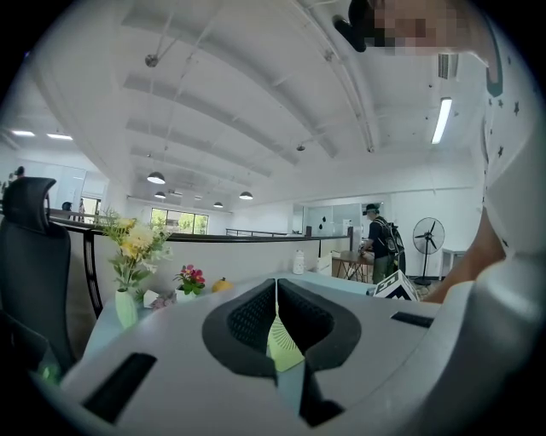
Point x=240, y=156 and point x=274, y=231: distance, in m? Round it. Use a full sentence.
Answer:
The real-world distance between point x=240, y=156 and point x=274, y=231 is approximately 3.1 m.
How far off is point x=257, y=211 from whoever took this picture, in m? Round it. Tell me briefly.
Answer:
The distance from the camera to point x=257, y=211 is 5.7 m.
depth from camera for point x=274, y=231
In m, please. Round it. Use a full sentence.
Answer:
Relative to the camera, point x=274, y=231 sits at a depth of 5.1 m.
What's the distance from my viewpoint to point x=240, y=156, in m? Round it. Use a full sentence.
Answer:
Seen from the camera, point x=240, y=156 lies at a depth of 4.3 m.
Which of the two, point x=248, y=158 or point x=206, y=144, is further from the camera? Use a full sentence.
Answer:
Depth comparison of point x=248, y=158 and point x=206, y=144: the farther is point x=248, y=158.
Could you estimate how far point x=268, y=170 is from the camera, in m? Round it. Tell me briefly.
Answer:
Point x=268, y=170 has a depth from the camera of 5.3 m.
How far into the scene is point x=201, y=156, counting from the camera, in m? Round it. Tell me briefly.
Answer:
The photo places point x=201, y=156 at a depth of 3.9 m.
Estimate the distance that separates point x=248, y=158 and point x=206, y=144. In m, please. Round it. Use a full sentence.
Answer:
Point x=206, y=144 lies at a distance from point x=248, y=158 of about 1.6 m.
